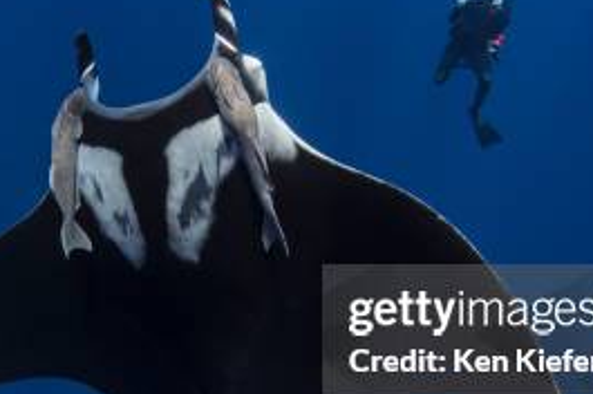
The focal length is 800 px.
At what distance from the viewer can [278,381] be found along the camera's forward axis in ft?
11.5

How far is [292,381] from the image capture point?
3513 mm

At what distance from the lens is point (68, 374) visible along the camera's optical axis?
3.87 metres

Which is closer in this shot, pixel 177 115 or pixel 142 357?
pixel 177 115

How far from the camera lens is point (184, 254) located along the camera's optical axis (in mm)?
3199

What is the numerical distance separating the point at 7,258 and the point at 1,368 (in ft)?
2.14

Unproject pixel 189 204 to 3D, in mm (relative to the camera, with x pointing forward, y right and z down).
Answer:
(3117, -429, 30)

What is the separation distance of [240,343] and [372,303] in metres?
0.62

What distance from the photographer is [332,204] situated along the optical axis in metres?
3.25

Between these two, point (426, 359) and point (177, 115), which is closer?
point (177, 115)

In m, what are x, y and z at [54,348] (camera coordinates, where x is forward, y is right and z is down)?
(3.75, -1.17, 0.73)

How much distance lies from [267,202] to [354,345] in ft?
2.97

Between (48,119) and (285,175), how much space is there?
30.5ft

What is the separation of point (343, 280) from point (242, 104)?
3.28 ft

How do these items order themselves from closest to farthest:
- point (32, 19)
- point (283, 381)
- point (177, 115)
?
point (177, 115)
point (283, 381)
point (32, 19)

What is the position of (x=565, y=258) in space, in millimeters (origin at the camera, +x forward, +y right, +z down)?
(14972, 4736, 1090)

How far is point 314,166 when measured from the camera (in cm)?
314

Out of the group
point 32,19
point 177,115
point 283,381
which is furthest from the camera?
point 32,19

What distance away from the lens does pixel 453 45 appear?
32.1 feet

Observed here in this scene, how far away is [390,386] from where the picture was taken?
353 cm

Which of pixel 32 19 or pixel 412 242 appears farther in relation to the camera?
pixel 32 19

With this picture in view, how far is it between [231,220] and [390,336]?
0.89 meters

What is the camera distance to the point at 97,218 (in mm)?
3243
